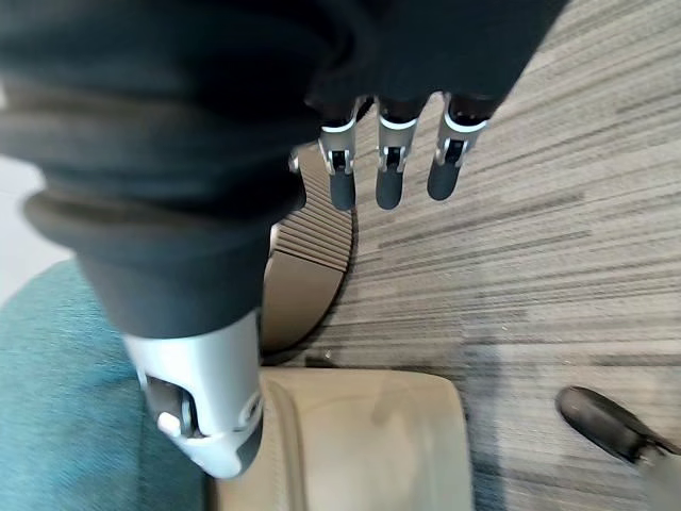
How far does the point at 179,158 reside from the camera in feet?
0.146

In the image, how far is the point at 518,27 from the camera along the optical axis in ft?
0.185

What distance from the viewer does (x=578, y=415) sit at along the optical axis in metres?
0.493

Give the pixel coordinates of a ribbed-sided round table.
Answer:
(311, 267)

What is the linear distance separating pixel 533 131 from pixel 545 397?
1.483 feet

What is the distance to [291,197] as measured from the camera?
60 millimetres

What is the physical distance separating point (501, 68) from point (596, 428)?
597mm

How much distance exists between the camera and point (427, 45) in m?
0.059

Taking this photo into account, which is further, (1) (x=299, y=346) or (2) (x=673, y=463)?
(1) (x=299, y=346)

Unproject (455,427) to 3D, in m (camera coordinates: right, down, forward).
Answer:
(0.209, 0.250, 0.539)

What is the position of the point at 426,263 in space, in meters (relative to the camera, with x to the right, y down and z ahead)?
(0.202, -0.015, 0.672)

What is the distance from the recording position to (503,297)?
581 millimetres

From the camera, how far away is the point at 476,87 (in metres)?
0.075

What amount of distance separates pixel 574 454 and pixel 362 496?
380 millimetres

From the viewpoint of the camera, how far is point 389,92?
0.073m

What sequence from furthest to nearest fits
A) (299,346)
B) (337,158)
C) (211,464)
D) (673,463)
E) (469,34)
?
1. (299,346)
2. (673,463)
3. (337,158)
4. (211,464)
5. (469,34)

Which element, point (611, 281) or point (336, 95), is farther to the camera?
point (611, 281)

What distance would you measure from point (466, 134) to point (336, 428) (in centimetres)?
27.7
